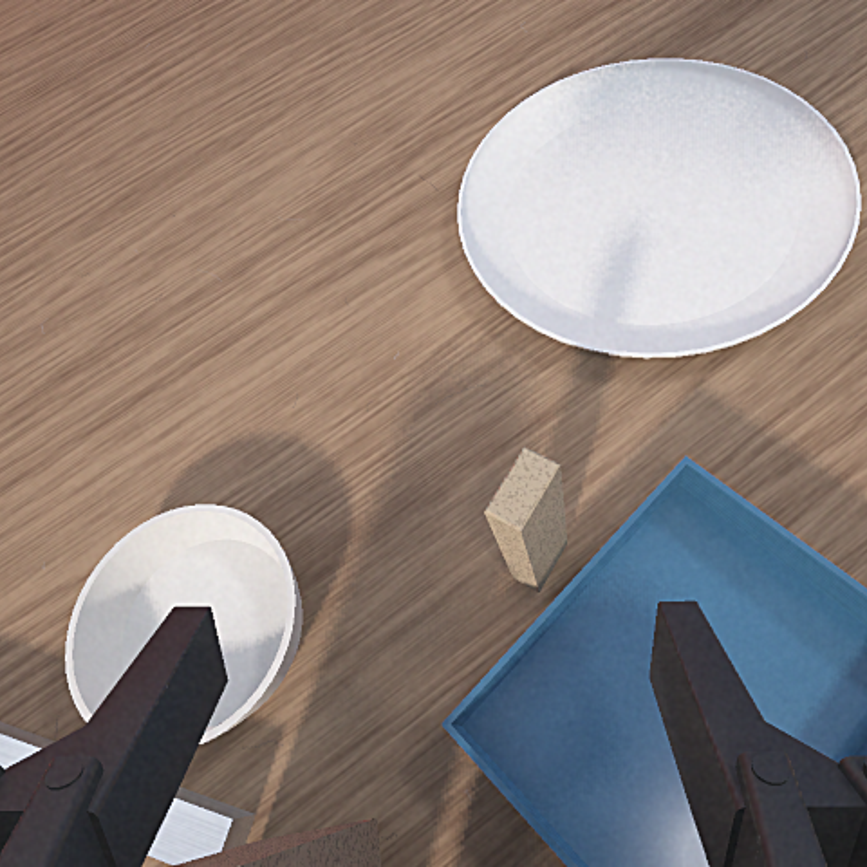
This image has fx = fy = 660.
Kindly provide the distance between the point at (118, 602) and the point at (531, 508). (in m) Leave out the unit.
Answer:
0.218
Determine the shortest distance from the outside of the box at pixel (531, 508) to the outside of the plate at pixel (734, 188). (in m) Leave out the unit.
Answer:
0.090
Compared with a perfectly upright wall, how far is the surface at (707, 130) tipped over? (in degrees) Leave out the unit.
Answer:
90
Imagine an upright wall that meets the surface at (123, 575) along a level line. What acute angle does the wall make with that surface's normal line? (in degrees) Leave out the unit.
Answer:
74
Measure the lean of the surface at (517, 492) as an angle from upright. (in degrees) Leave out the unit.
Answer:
90
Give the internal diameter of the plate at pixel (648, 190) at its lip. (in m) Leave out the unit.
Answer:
0.208
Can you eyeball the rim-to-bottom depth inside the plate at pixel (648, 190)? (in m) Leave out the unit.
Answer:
0.012
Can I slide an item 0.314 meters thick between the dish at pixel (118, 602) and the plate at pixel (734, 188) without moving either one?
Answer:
No.
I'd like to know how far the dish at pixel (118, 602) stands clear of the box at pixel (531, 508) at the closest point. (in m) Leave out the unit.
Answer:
0.091
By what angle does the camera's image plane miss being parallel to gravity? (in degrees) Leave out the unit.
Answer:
62
